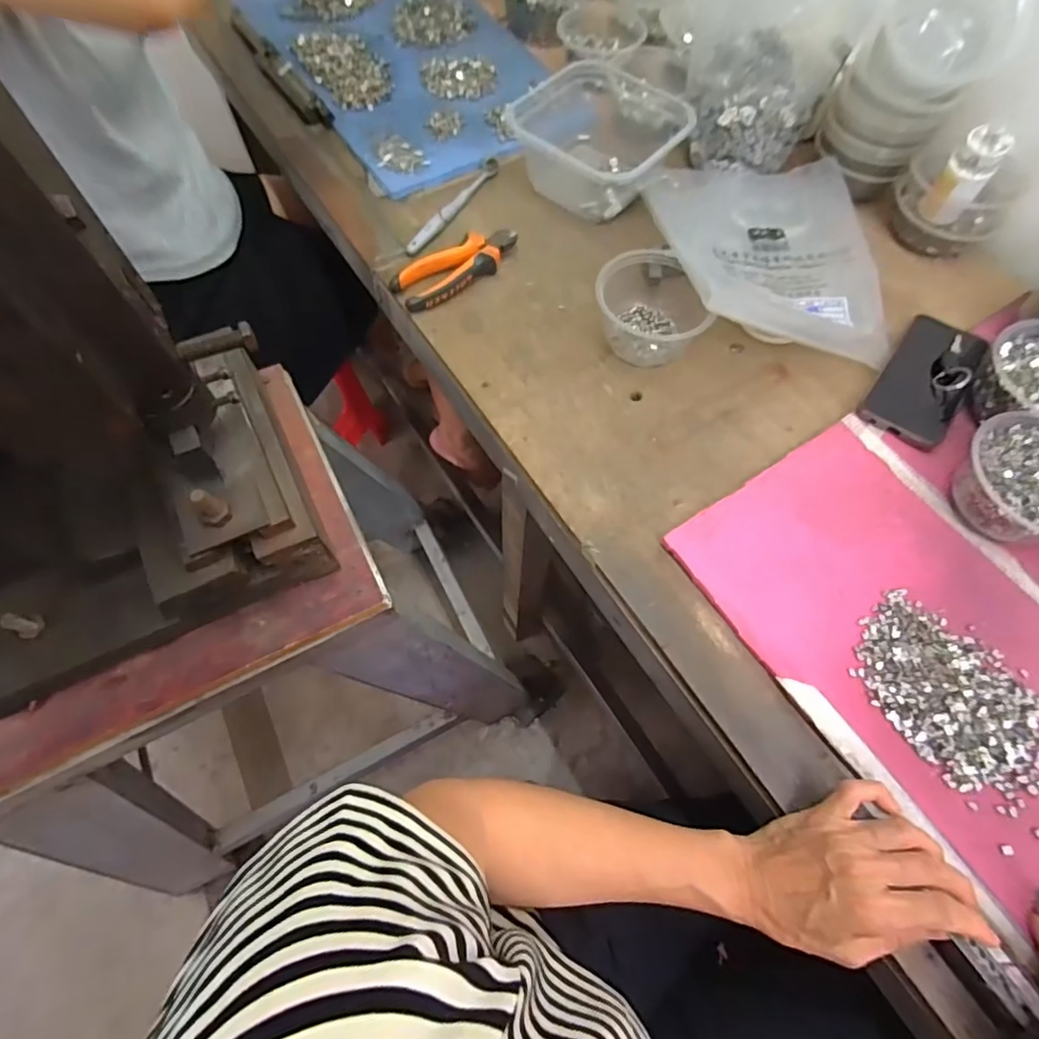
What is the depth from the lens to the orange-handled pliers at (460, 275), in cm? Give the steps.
Edge pixels: (396, 294), (517, 233)
Physical size parallel to the image plane ≈ 14.7 cm
Apparent size = √((517 − 396)² + (294 − 233)²) = 136 px
Focal length ≈ 560 px
Distance from the camera = focal length × physical size / apparent size = 560 × 14.7 / 136 = 60.5 cm
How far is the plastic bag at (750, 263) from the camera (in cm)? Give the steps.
Edge pixels: (648, 182), (883, 363)
Physical size parallel to the image plane ≈ 31.1 cm
Apparent size = √((883 − 648)² + (363 − 182)²) = 297 px
Distance from the camera = focal length × physical size / apparent size = 560 × 31.1 / 297 = 58.6 cm
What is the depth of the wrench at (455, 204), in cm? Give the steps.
Edge pixels: (497, 162), (406, 255)
Physical size parallel to the image plane ≈ 15.0 cm
Apparent size = √((497 − 406)² + (255 − 162)²) = 130 px
Distance from the camera = focal length × physical size / apparent size = 560 × 15.0 / 130 = 64.6 cm
